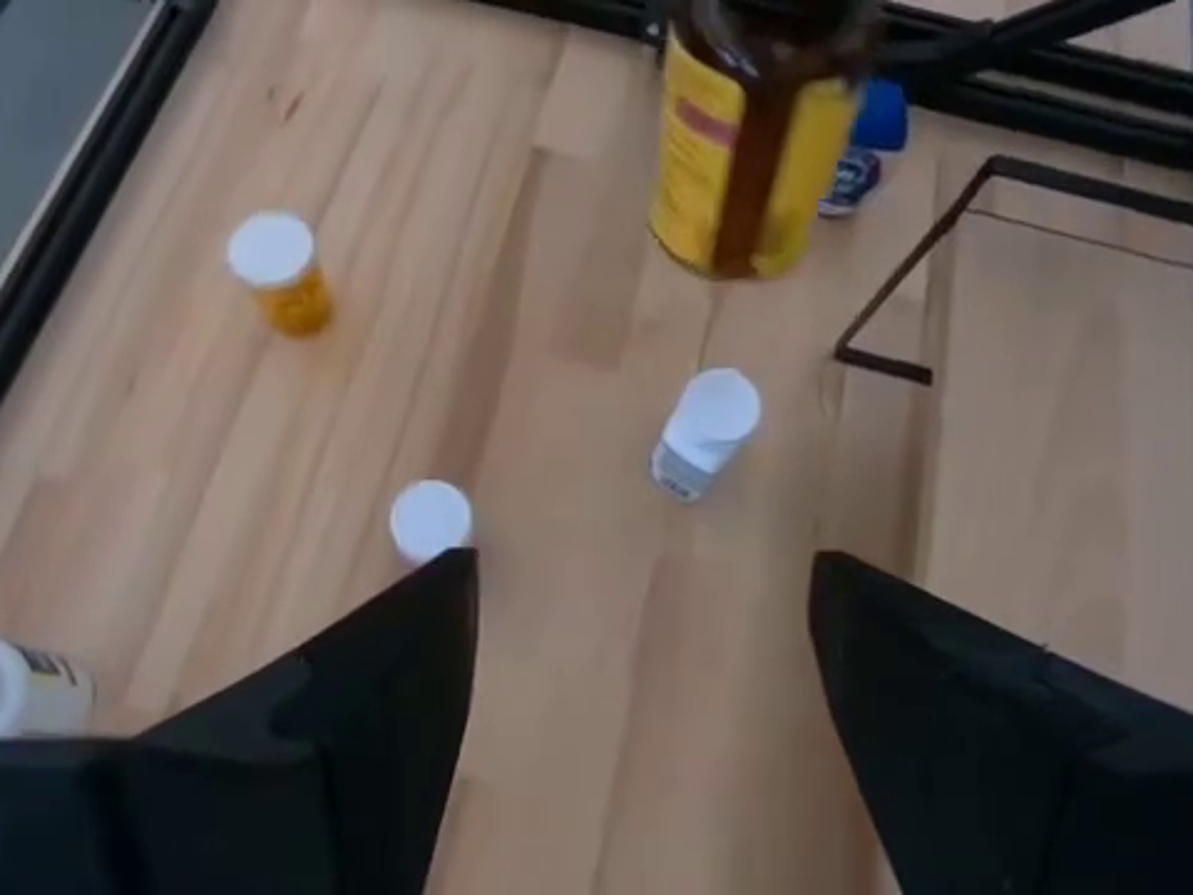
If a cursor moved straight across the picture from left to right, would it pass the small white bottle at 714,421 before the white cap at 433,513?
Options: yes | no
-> no
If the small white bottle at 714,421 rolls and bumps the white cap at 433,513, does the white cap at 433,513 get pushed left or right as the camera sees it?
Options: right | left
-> left
